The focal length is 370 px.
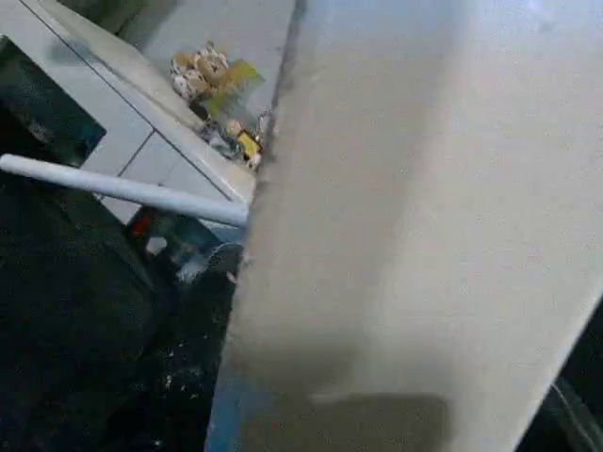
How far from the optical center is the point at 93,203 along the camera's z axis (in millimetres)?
622

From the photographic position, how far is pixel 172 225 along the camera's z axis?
718 mm

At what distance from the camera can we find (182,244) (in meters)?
0.738

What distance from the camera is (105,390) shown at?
1.246 ft

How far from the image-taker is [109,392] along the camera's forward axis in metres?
0.383

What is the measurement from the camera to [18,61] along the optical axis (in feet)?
2.256

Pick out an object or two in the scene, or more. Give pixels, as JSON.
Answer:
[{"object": "tabletop", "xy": [424, 208]}]
